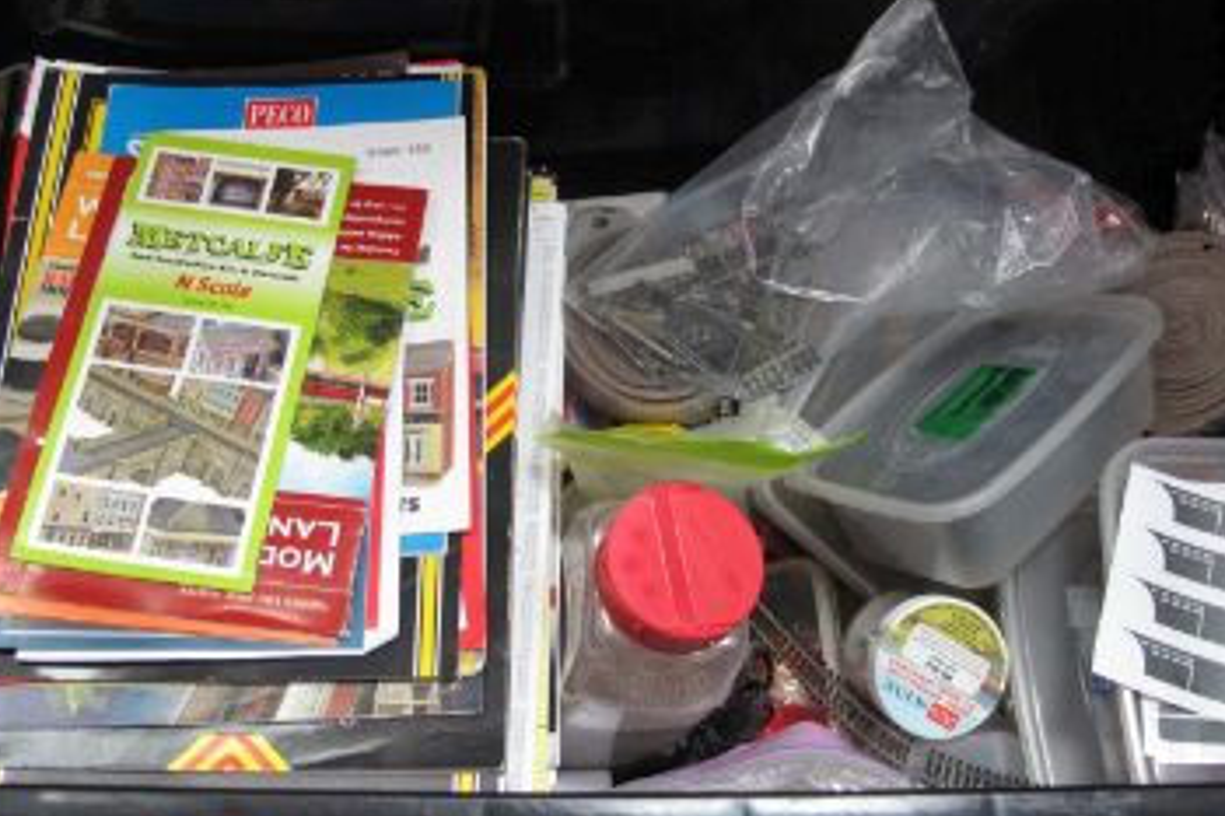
What distance is the red plastic lid at [680, 569] from the camera at?
(A) 361.3 cm
(B) 180.2 cm
(C) 89.8 cm
(D) 44.8 cm
Answer: C
Estimate the real-world distance between the white card with black parts at [1216, 597] and the clear plastic container at [988, 436].
(A) 50.7 cm
(B) 13.6 cm
(C) 26.3 cm
(D) 7.0 cm
Answer: B
Where along the depth axis is the clear plastic container at [988, 436], counting from the camera?
(A) 59.9 cm
(B) 106.0 cm
Answer: B
Tell me: the clear plastic bag at [855, 225] or the small jar with red lid at [652, 621], which is nearer the camera?
(A) the clear plastic bag
(B) the small jar with red lid
Answer: B
How far off is the white card with black parts at [1216, 597] from whoever took this picture?
(A) 100.6 cm
(B) 54.3 cm
Answer: A
Find the distance between the green plastic item and the camera.
(A) 62.4 cm
(B) 39.9 cm
(C) 152.3 cm
(D) 97.4 cm
Answer: D
Give me the range from the camera to pixel [1069, 457].
(A) 72.5 cm
(B) 105.3 cm
Answer: B
